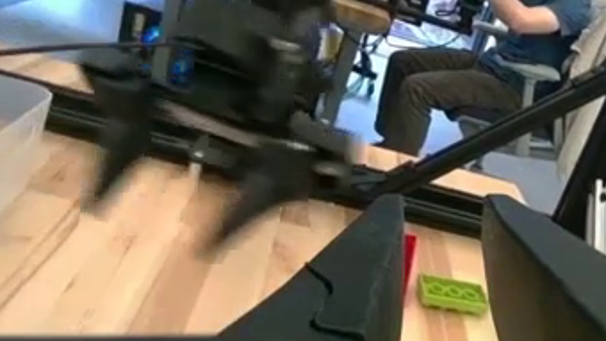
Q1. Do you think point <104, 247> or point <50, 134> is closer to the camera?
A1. point <104, 247>

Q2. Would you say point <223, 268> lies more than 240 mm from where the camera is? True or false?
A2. true

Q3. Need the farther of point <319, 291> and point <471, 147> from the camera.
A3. point <471, 147>

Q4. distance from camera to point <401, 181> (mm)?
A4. 627 mm

